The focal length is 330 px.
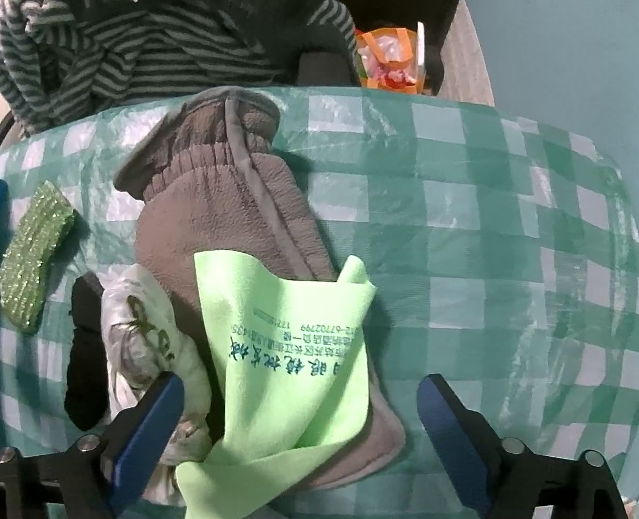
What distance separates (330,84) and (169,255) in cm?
24.1

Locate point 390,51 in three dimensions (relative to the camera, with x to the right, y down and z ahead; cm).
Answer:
(16.9, -48.5, 63.3)

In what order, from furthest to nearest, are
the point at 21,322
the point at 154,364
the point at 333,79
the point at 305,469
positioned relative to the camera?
1. the point at 333,79
2. the point at 21,322
3. the point at 305,469
4. the point at 154,364

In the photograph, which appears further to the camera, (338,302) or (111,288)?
(338,302)

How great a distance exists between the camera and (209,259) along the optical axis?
0.121m

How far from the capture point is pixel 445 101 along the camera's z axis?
0.203 meters

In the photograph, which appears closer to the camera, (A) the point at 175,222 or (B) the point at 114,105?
(A) the point at 175,222

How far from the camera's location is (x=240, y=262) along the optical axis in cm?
12.2

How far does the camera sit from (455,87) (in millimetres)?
744

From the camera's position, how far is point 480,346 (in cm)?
16.9

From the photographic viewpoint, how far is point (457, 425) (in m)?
0.073

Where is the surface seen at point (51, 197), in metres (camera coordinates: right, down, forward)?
(-0.205, -0.055, 0.185)

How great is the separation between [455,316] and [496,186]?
0.299ft

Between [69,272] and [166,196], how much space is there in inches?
4.96

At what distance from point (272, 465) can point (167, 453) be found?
1.72 inches

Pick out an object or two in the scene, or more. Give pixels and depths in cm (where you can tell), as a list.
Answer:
- green checked tablecloth [498, 245]: 18.1 cm
- black sock [88, 350]: 14.3 cm
- grey fleece mitten [218, 213]: 13.6 cm
- sparkly green knit pouch [35, 261]: 17.0 cm
- light blue wall [603, 55]
- pale printed rag [145, 340]: 8.7 cm

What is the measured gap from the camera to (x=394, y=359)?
17.0 centimetres

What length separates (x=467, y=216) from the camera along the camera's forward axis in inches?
7.29
